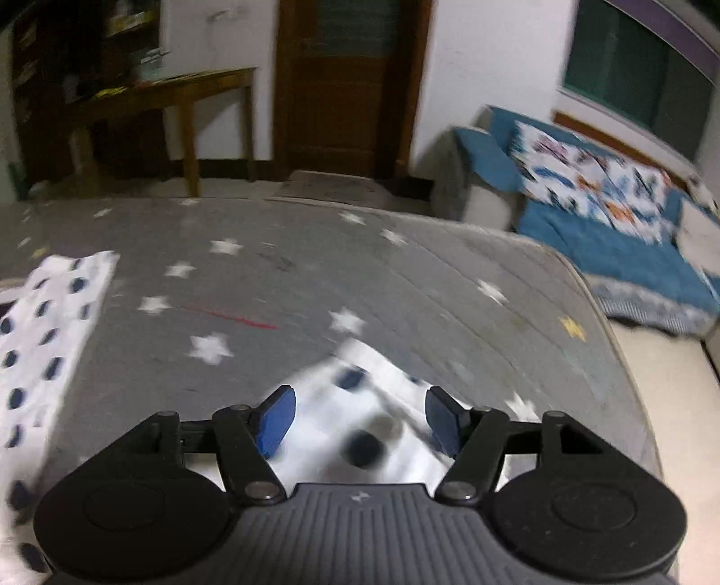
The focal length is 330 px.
Need to know if the grey starred worktop at pixel <315, 279> is further from the camera than point <192, 407>.
yes
